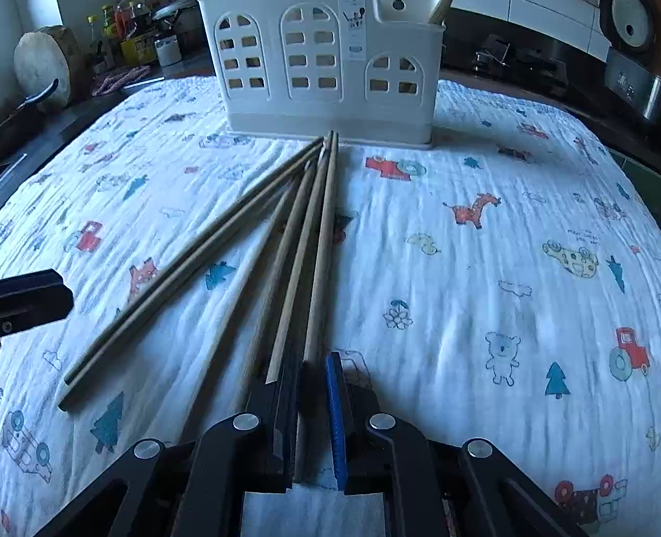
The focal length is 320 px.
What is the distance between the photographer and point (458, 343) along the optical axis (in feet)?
0.438

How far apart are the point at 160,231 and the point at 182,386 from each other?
112 mm

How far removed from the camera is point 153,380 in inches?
4.88

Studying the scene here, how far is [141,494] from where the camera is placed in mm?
45

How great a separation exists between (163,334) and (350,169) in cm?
16.4

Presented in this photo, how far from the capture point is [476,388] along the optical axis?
0.392 feet

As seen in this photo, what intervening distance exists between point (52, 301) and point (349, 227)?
0.163 meters

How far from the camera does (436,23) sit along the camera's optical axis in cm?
16.8

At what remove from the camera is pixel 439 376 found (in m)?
0.124

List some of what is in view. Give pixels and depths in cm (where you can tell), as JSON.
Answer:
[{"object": "round wooden block", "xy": [44, 64]}, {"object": "chopsticks", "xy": [309, 240], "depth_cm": 17.0}, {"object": "holder", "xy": [325, 58], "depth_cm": 20.2}]

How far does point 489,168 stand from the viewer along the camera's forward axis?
231mm

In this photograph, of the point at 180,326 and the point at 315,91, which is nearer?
the point at 180,326

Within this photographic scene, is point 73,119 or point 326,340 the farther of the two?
point 73,119

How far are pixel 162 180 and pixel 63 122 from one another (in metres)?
0.629

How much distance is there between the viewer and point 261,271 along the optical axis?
0.161m

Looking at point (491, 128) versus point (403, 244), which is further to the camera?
point (491, 128)

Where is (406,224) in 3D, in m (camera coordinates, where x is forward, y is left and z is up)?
(0.182, -0.045, 0.026)

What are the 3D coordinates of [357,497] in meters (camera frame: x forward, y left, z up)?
(0.094, -0.011, -0.083)
